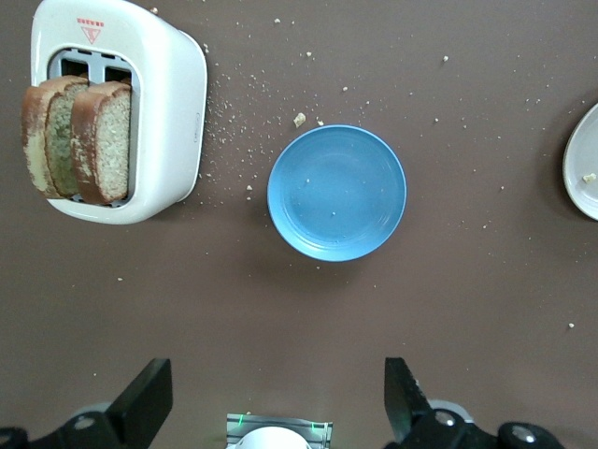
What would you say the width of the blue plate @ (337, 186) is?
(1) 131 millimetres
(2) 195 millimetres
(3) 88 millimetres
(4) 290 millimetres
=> 2
